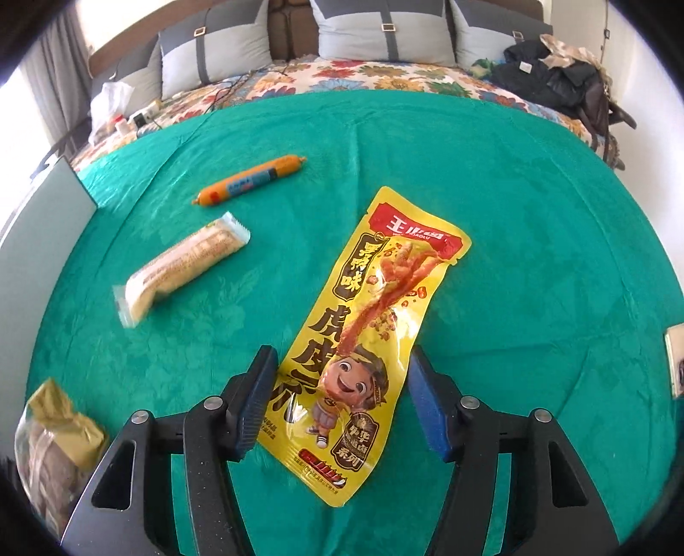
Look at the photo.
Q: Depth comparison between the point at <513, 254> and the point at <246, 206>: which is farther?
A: the point at <246, 206>
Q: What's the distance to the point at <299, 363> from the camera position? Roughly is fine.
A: roughly 5 inches
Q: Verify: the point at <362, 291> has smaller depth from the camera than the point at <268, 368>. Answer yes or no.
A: no
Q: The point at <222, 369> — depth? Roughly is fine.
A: roughly 5 inches
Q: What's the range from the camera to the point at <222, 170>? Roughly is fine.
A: roughly 9 inches
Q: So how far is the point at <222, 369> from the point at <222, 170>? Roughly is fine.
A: roughly 8 inches
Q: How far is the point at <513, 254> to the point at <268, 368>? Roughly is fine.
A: roughly 7 inches
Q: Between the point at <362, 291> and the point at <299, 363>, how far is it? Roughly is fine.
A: roughly 2 inches
